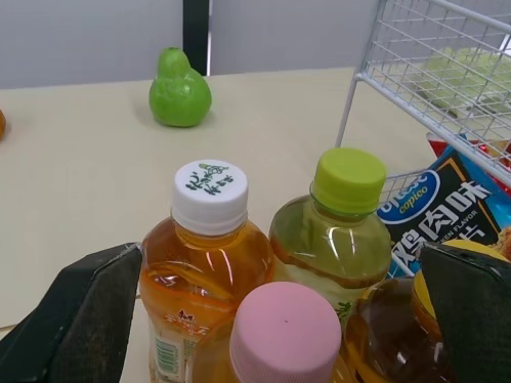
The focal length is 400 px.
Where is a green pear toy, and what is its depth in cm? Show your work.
Pixel: (180, 95)
Endpoints: (172, 125), (189, 64)
Size in the image = sqrt((189 - 172)^2 + (125 - 64)^2) = 63 px
True size: about 7.4 cm
Distance = focal length * true size / size in the image = 400 * 7.4 / 63 = 47.0 cm
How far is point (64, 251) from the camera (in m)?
0.325
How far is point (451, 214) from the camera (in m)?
0.262
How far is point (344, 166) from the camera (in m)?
0.172
